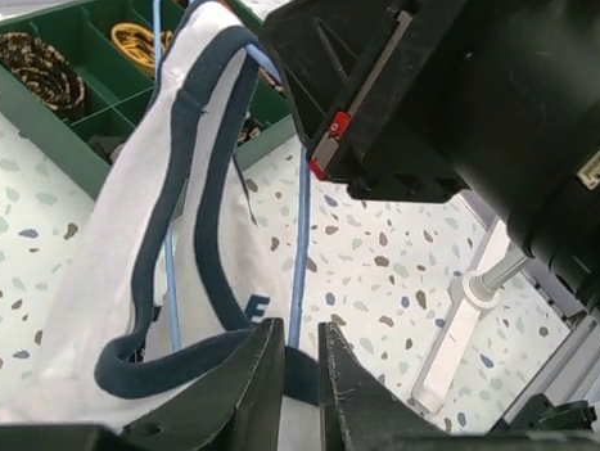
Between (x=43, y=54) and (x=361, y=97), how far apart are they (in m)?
0.486

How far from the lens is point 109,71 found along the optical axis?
0.577 m

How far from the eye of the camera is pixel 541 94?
102mm

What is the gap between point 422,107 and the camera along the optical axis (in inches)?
4.83

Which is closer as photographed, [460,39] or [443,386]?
[460,39]

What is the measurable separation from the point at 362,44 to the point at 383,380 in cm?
43.5

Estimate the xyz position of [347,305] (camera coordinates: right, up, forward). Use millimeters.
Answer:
(54, -90, 562)

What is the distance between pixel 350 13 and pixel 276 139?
0.455 metres

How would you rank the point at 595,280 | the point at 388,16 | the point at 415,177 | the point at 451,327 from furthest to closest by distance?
the point at 451,327, the point at 415,177, the point at 388,16, the point at 595,280

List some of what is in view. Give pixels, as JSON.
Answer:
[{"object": "thin hanger", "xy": [302, 233]}]

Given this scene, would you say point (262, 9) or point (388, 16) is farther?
point (262, 9)

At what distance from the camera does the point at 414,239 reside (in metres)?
0.658

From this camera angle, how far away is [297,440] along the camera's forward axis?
6.58 inches

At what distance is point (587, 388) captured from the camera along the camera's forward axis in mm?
623

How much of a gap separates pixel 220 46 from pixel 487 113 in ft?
0.516

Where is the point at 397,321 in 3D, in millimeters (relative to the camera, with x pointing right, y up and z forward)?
(114, -112, 575)

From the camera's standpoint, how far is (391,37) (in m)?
0.123

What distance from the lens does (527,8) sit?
0.355 feet
